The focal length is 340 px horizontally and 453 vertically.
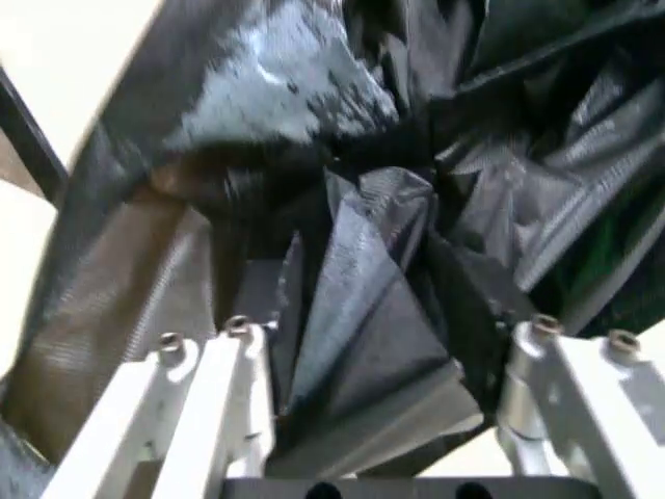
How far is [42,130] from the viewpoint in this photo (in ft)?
1.403

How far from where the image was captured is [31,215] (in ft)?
0.573

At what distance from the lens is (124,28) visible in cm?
36.3

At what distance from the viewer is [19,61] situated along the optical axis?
420mm

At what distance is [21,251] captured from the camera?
17.8 cm

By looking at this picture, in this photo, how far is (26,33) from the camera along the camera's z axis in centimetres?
40.6
